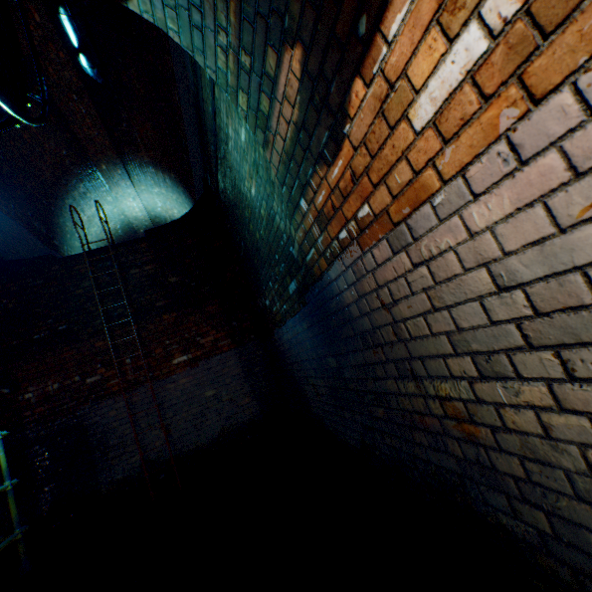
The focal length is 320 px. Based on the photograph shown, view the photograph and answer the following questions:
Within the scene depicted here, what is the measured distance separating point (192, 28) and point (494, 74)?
5.91ft

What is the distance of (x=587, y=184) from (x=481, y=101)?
33cm

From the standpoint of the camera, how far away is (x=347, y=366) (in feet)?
7.79

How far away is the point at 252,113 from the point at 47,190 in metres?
10.6

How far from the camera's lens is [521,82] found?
732 millimetres

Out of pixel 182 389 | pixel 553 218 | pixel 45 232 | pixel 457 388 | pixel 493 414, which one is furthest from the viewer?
pixel 45 232

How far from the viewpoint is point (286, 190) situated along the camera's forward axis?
218cm

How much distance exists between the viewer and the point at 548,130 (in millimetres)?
719

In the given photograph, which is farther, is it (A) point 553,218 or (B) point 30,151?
(B) point 30,151

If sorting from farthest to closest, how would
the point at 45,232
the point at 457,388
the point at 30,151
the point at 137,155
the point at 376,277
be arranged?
the point at 137,155 > the point at 45,232 > the point at 30,151 > the point at 376,277 > the point at 457,388

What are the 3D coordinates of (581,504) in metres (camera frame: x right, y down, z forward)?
(0.84, 0.62, 0.96)

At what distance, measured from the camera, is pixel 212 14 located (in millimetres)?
1659

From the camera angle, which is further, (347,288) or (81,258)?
(81,258)

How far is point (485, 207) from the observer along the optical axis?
3.03 ft

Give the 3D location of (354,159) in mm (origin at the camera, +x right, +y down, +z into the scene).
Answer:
(255, -593, 1392)

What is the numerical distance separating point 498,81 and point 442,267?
0.56 meters

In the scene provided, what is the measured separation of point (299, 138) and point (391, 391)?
1.50m

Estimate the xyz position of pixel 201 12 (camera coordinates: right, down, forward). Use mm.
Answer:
(-507, -1518, 1692)

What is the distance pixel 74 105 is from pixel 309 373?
946cm

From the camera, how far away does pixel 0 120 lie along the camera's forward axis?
183 centimetres

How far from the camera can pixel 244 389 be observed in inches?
231

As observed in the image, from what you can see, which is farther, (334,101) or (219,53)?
(219,53)

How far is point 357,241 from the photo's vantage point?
5.32 feet
